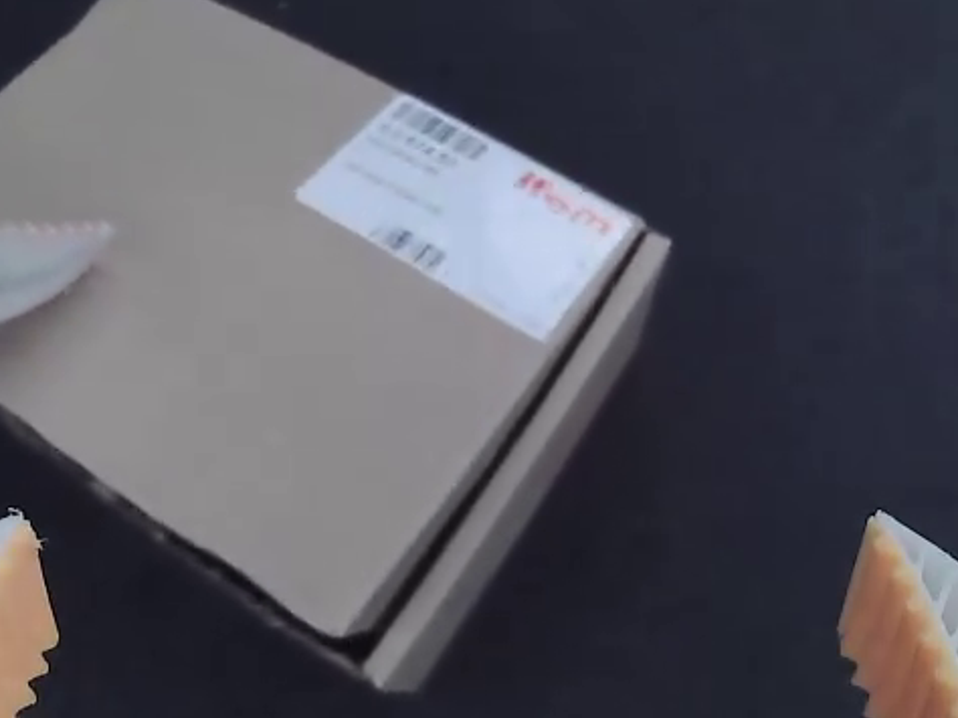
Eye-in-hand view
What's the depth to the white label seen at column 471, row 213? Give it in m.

About 0.266 metres.

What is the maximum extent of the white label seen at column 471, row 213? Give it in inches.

About 2.7 inches.

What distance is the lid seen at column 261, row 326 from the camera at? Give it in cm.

About 26.0 centimetres.

